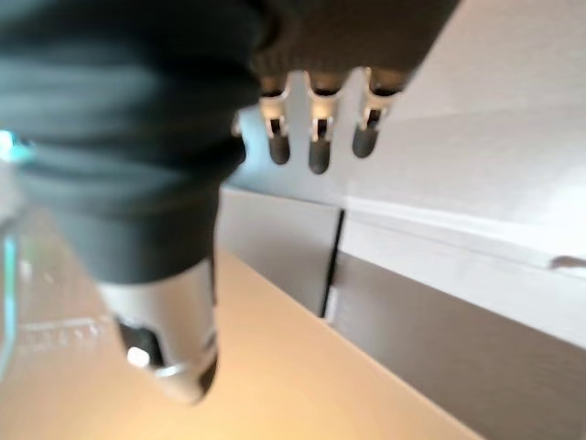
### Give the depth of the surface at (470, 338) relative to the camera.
I'd estimate 65.0cm.

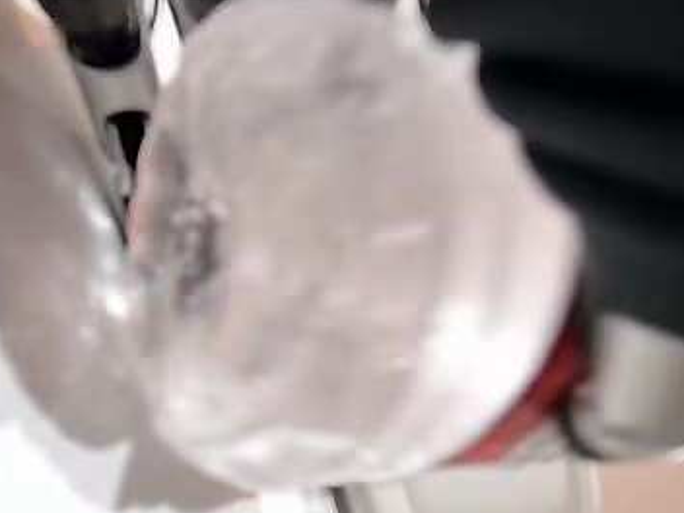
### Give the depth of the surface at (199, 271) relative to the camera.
I'd estimate 9.9cm.

